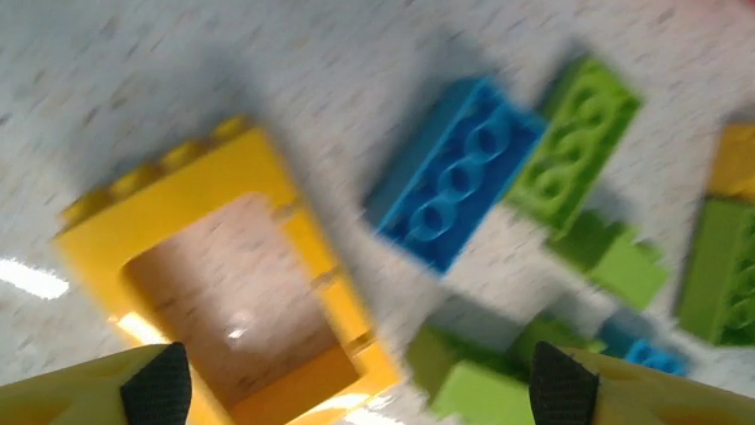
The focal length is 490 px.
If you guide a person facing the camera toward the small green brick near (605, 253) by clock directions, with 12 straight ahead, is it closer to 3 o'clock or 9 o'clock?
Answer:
9 o'clock
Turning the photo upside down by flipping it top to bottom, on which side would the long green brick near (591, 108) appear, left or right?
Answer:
right
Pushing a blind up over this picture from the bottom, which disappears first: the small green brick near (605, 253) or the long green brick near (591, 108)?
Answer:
the small green brick
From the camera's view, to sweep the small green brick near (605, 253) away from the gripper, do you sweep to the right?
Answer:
yes
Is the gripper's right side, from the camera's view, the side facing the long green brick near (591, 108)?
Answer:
yes
